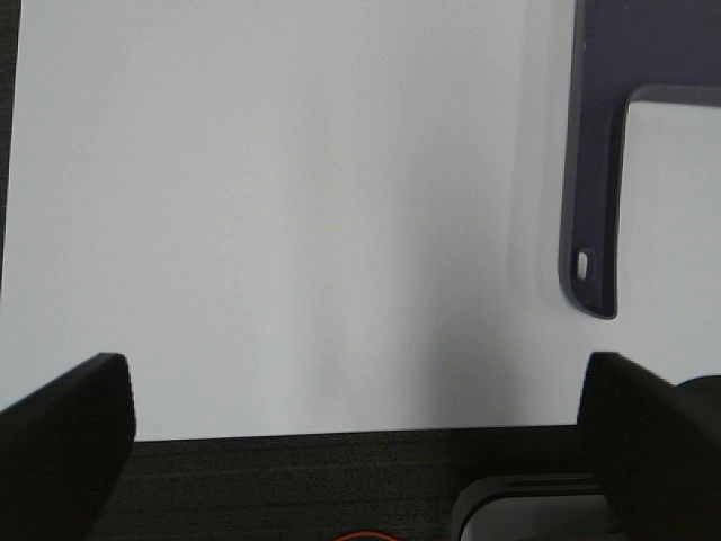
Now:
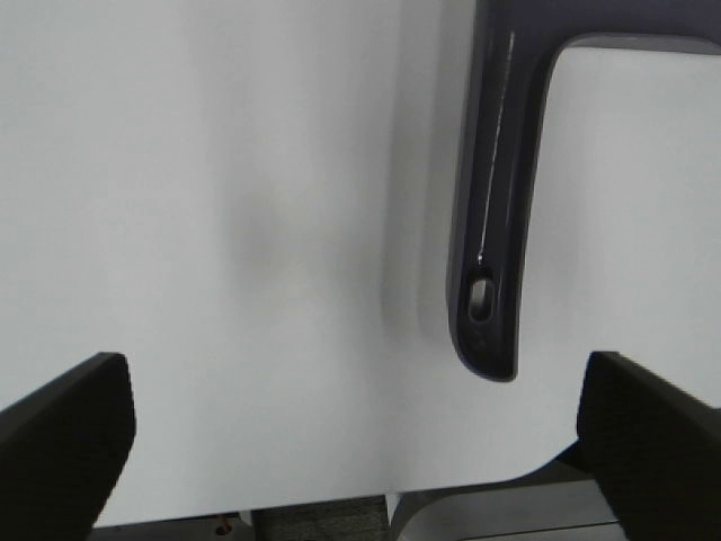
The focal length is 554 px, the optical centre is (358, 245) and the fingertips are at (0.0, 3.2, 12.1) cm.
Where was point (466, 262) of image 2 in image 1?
[574, 241]
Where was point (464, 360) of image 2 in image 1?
[576, 305]
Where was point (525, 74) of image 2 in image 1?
[609, 111]
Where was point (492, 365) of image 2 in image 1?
[597, 308]
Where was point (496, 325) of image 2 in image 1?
[598, 281]
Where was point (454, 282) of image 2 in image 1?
[565, 256]
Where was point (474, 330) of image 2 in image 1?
[582, 286]
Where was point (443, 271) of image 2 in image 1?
[555, 253]
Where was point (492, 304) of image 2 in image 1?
[595, 269]
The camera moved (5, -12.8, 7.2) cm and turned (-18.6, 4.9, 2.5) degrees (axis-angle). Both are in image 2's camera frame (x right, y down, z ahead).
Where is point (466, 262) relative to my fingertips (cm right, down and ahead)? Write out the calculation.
In image 1: (574, 241)
Lens distortion: small
With the camera's turn undone = (574, 241) rotated by (18.6, -4.9, -2.5) degrees = (527, 48)
Disparity in y = 48 - 262 = -214 px
Pixels from centre = 48 - 245 = -197 px
Depth = (focal length · move down - pixels from centre · move ahead) / disparity = (554 · (-12.8) - (-197) · 7.2) / (-214) = (-7091.2 - (-1418.4)) / (-214) = -5672.8 / (-214) = 26.5 cm
Right of the camera = (x - centre x) · depth / focal length = (466 - 358) · 26.5 / 554 = 5.2 cm
Down from the camera = (y - centre y) · depth / focal length = (262 - 245) · 26.5 / 554 = 0.8 cm
Offset = (right, down, depth) - fingertips = (5.2, 0.8, 26.5) - (0.0, 3.2, 12.1) = (5.2, -2.4, 14.4) cm
Between the fingers? no
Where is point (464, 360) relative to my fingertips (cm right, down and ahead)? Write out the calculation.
In image 1: (576, 305)
Lens distortion: small
With the camera's turn undone = (576, 305) rotated by (18.6, -4.9, -2.5) degrees = (525, 115)
Disparity in y = 115 - 360 = -245 px
Pixels from centre = 115 - 245 = -130 px
Depth = (focal length · move down - pixels from centre · move ahead) / disparity = (554 · (-12.8) - (-130) · 7.2) / (-245) = (-7091.2 - (-936)) / (-245) = -6155.2 / (-245) = 25.1 cm
Right of the camera = (x - centre x) · depth / focal length = (464 - 358) · 25.1 / 554 = 4.8 cm
Down from the camera = (y - centre y) · depth / focal length = (360 - 245) · 25.1 / 554 = 5.2 cm
Offset = (right, down, depth) - fingertips = (4.8, 5.2, 25.1) - (0.0, 3.2, 12.1) = (4.8, 2.0, 13.0) cm
Between the fingers? no
